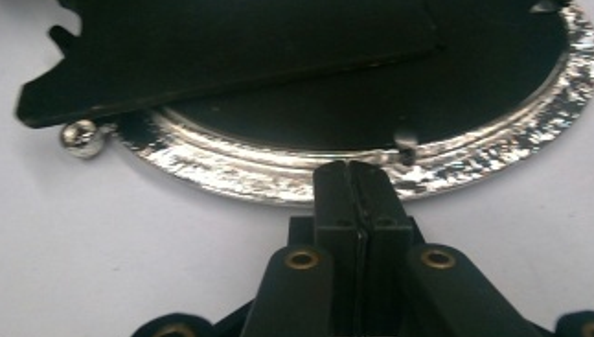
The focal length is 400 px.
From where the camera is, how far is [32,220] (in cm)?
11.7

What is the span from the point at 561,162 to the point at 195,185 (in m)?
0.112

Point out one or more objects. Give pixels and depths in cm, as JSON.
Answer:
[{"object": "small silver ball", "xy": [81, 139], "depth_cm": 12.1}]

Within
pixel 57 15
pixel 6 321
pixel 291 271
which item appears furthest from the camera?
pixel 57 15

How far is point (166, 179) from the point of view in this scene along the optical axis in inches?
4.82

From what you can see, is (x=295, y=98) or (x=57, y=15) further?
(x=57, y=15)

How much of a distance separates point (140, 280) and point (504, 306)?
8.8 centimetres

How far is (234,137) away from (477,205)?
72 millimetres

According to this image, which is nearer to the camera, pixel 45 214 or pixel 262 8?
pixel 45 214

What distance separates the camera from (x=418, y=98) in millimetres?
113

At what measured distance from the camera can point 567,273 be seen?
10.4cm

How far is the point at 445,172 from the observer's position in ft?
0.360

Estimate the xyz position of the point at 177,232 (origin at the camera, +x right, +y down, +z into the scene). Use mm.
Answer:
(-33, 18, 113)

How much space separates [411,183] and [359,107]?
26 millimetres

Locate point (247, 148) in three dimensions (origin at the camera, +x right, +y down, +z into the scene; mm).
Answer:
(-13, -5, 103)

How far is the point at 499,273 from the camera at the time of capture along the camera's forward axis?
0.342ft

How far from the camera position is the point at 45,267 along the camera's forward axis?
10.9cm

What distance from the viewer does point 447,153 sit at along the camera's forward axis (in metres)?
0.109
